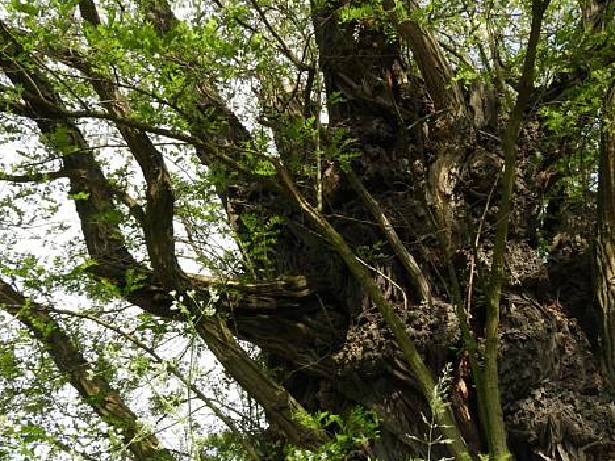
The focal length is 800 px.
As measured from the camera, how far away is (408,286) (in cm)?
539

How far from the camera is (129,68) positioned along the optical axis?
4.27 m

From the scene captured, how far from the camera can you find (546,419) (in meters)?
4.71

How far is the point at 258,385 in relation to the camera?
507 centimetres

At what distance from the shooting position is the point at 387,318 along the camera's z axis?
4667 mm

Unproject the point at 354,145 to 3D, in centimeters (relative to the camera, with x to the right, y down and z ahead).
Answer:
(34, -62, 580)

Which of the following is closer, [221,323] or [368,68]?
[221,323]

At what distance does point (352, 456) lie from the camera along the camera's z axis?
5.00 meters

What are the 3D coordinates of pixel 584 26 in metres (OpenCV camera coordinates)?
(1.99, -1.47, 5.64)

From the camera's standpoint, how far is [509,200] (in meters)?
4.42

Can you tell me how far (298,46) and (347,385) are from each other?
2936 mm

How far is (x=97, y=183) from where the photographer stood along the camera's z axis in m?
5.33

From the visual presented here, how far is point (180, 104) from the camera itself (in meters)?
4.55

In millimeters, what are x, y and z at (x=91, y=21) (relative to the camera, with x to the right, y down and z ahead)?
(-1274, -1237, 4941)

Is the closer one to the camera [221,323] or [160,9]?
[221,323]

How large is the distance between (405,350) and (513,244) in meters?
1.22

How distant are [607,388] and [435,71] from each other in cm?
245

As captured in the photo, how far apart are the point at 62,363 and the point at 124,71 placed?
2224 millimetres

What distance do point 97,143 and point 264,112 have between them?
5.73 ft

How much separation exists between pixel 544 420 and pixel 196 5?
4.25 meters
